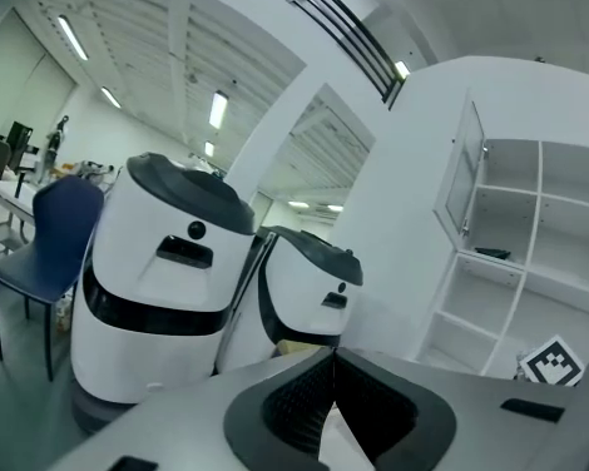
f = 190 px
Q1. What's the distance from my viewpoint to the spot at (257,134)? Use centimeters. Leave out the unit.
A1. 128.9

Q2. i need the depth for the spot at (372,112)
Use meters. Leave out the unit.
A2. 1.639

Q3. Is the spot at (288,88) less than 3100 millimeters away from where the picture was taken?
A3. Yes.

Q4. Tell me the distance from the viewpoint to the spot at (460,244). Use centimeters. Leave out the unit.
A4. 57.0

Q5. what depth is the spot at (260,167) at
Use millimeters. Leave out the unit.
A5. 1337

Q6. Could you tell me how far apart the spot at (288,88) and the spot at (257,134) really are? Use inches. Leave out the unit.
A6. 18.0

